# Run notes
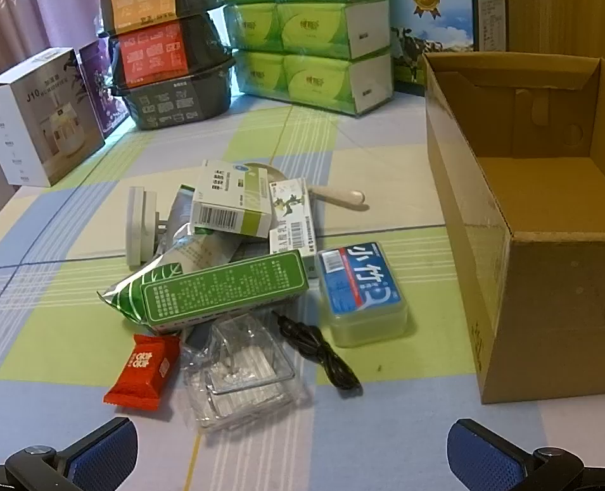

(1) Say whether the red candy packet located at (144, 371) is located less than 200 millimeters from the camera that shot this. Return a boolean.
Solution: false
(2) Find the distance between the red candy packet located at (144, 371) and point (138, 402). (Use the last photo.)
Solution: about 22 millimeters
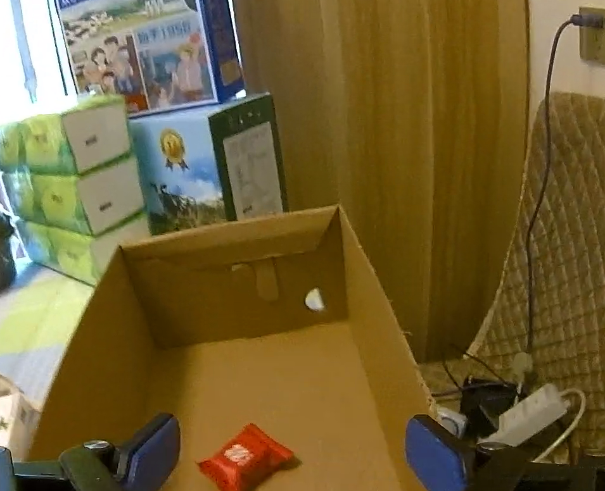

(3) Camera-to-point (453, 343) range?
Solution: about 991 millimeters
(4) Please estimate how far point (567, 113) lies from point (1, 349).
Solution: about 847 millimeters
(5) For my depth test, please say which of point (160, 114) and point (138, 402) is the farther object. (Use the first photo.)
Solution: point (160, 114)
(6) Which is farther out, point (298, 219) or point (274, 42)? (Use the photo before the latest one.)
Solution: point (274, 42)
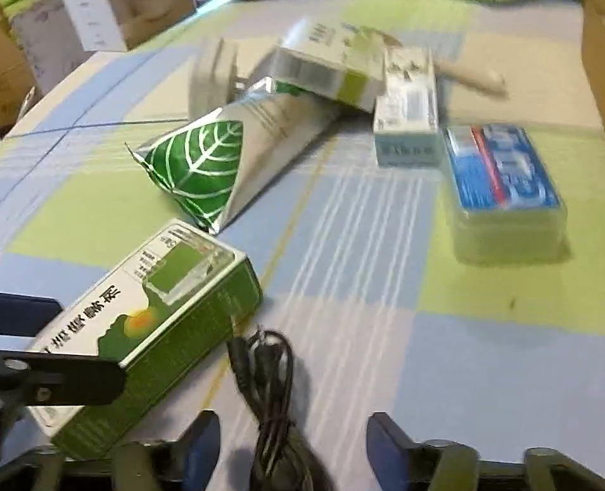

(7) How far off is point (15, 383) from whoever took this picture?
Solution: about 116 millimeters
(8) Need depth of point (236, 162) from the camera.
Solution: about 276 millimeters
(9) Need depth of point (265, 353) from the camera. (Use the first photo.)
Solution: about 309 millimeters
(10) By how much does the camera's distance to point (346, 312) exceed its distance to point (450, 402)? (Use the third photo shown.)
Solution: about 41 millimeters
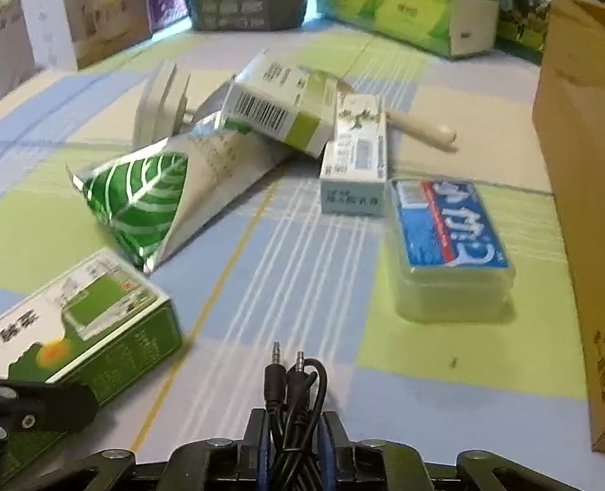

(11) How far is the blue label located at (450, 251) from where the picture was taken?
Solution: about 210 millimeters
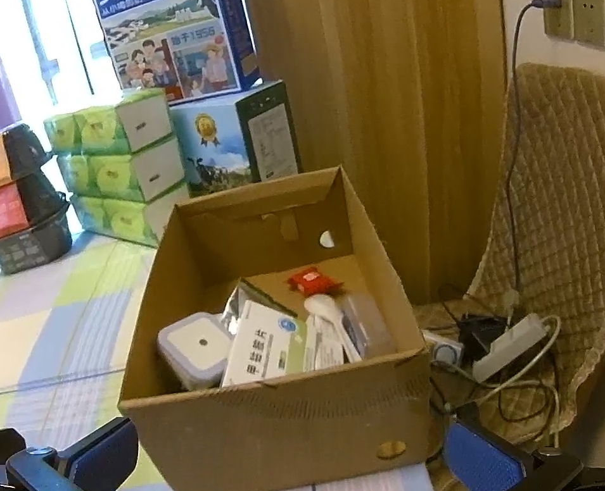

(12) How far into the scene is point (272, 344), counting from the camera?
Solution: about 389 millimeters
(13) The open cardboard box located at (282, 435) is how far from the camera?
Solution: about 312 millimeters
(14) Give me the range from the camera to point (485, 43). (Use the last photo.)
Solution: about 854 millimeters
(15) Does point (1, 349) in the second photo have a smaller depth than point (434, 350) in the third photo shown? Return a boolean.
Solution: false
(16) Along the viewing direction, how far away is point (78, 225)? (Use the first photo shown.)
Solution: about 540 millimeters
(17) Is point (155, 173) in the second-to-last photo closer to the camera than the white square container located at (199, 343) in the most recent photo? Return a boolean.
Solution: true
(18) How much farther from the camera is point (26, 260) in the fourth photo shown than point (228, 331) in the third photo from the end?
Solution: 52 millimeters
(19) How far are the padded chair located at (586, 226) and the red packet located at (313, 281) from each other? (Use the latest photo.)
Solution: about 446 millimeters
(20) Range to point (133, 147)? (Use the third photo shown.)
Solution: about 372 millimeters
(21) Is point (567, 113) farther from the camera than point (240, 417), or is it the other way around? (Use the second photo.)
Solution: point (567, 113)
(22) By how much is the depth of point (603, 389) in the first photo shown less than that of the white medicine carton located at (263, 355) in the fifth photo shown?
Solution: 118 millimeters
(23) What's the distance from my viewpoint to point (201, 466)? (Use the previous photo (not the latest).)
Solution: about 79 millimeters
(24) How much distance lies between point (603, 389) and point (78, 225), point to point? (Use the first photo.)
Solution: about 563 millimeters
